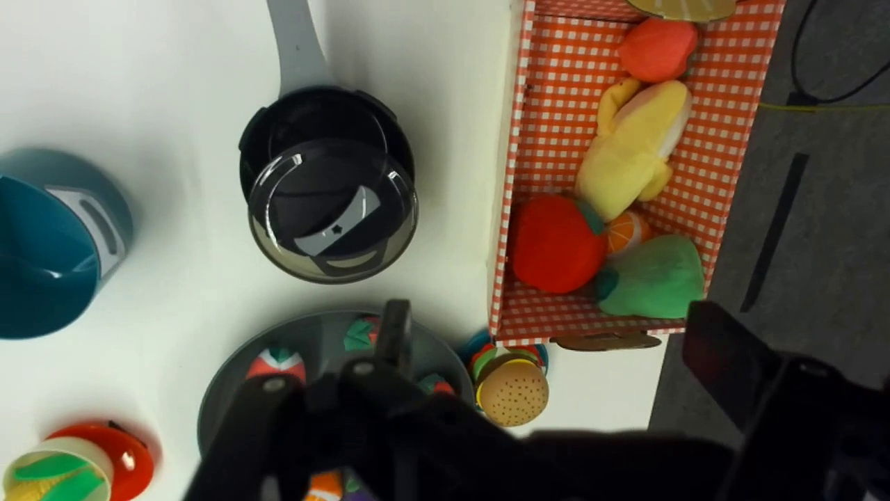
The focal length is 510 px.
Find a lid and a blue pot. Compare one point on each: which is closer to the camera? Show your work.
Lid: at (332, 204), depth ≈ 33.3 cm
Blue pot: at (47, 225), depth ≈ 38.2 cm
Compare the depths: 33.3 < 38.2
Answer: lid
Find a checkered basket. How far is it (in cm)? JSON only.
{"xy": [573, 30], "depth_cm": 40.2}
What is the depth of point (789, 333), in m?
1.788
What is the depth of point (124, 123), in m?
0.371
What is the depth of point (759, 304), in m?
1.705
